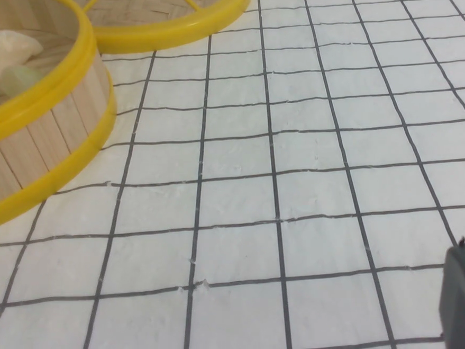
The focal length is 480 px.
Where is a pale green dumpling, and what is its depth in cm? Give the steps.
Position in the image: (21, 77)
Edge pixels: (0, 89), (31, 68)
Apparent span = √((31 − 0)² + (89 − 68)²) = 37 px
Actual span ≈ 2.6 cm
Distance from the camera = focal length × actual span ÷ apparent span = 480 × 2.6 ÷ 37 = 33.7 cm
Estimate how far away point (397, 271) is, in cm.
25.3
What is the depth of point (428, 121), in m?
0.344
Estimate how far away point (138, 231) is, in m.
0.279
